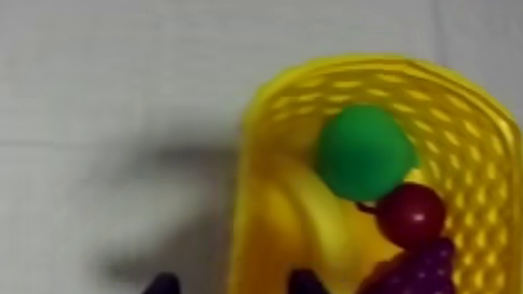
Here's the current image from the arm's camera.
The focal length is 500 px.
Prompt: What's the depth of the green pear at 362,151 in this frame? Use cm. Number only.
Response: 31.1

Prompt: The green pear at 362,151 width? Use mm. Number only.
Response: 61

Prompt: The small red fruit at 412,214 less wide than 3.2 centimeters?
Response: no

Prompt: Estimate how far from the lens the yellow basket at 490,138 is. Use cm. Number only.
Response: 29.7

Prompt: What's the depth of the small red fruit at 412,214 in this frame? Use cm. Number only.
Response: 32.2

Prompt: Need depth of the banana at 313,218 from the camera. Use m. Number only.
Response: 0.328

